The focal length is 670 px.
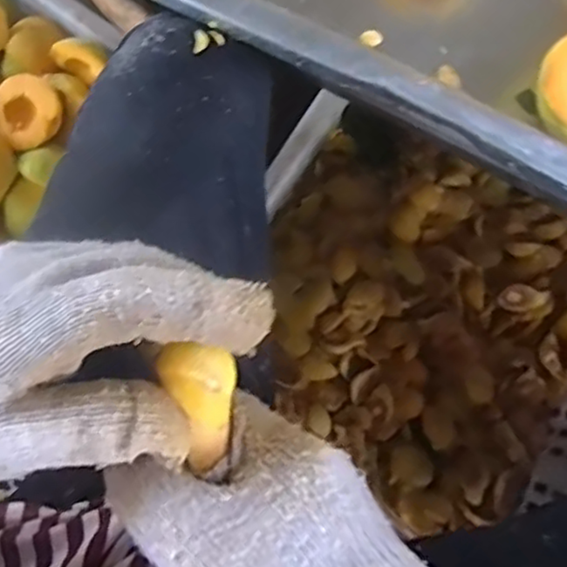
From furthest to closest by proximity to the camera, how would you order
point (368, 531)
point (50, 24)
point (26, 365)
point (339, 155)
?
1. point (339, 155)
2. point (50, 24)
3. point (368, 531)
4. point (26, 365)

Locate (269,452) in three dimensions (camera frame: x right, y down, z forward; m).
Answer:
(-0.005, 0.054, 0.236)

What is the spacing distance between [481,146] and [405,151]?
0.282m

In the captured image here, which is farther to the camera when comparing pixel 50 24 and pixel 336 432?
pixel 336 432

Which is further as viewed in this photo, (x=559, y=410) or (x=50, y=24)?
(x=559, y=410)

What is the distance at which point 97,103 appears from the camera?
35.6 centimetres

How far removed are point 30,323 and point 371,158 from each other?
1.540 ft

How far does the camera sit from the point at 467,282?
671 mm

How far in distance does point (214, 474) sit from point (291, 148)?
0.331 m

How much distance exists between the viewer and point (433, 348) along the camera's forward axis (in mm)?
674

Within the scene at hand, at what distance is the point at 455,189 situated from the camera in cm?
64.6

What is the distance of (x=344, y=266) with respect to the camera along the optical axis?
635 mm

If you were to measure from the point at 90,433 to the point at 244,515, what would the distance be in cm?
5.4

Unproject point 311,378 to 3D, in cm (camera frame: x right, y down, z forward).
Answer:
(2.3, 8.1, 63.8)

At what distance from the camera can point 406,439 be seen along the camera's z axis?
2.172 feet

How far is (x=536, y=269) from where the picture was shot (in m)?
0.691

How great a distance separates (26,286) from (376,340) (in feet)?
1.535

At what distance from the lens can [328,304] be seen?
63.9 centimetres

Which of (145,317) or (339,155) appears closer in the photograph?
(145,317)

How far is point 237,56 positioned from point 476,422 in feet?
1.526

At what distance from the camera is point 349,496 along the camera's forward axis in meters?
0.237

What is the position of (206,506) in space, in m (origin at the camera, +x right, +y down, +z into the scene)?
(-0.025, 0.068, 0.225)

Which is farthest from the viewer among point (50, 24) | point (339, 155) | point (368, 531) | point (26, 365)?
point (339, 155)
